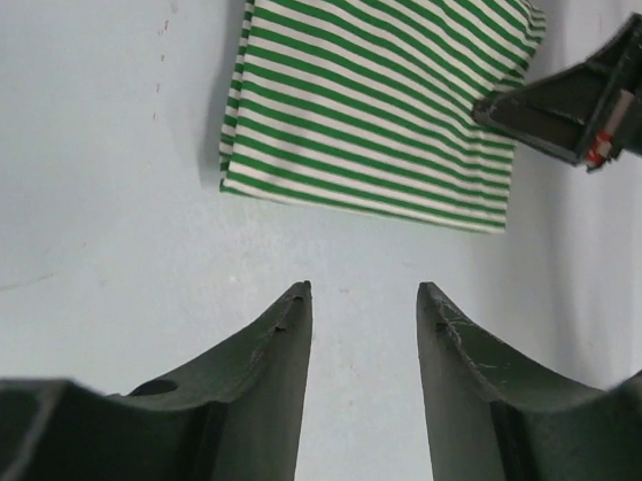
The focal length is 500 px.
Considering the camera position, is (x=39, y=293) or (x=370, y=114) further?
(x=370, y=114)

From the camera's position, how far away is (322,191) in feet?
0.990

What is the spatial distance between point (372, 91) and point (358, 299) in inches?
5.46

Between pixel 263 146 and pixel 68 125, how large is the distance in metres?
0.095

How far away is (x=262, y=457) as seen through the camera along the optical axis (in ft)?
0.270

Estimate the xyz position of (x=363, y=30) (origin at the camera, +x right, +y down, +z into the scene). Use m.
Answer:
(0.026, -0.127, 0.294)

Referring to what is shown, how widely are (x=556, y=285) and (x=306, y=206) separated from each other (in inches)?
10.98

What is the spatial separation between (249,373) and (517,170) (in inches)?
14.45

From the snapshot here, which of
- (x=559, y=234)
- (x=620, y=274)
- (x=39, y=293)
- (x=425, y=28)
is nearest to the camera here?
(x=39, y=293)

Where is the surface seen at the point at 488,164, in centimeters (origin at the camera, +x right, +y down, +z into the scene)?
(12.6, -5.7, 36.0)

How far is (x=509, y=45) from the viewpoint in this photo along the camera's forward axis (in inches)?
13.42

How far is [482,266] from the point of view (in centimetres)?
39.5

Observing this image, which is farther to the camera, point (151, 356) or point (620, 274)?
point (620, 274)

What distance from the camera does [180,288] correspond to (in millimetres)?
283

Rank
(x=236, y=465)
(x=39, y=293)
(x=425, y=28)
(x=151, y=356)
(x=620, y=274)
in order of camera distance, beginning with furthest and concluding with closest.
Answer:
1. (x=620, y=274)
2. (x=425, y=28)
3. (x=151, y=356)
4. (x=39, y=293)
5. (x=236, y=465)

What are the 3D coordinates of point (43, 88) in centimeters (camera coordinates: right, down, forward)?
(-12.7, -7.0, 23.7)

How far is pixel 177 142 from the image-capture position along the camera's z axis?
26.8cm

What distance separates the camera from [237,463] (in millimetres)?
67

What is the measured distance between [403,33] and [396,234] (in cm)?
13.4

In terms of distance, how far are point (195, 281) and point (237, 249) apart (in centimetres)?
2.9

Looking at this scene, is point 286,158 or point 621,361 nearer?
point 286,158

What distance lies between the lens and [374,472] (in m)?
0.377

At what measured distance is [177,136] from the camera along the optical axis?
0.877 ft
